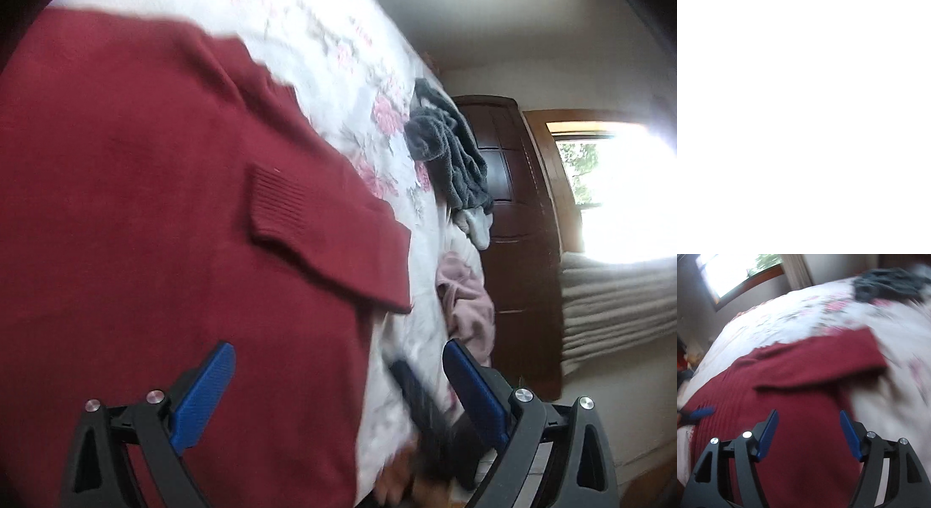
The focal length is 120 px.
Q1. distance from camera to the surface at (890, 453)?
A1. about 6 cm

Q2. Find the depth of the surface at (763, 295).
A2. about 147 cm

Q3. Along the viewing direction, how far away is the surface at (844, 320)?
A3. about 36 cm

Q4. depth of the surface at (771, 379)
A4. about 29 cm

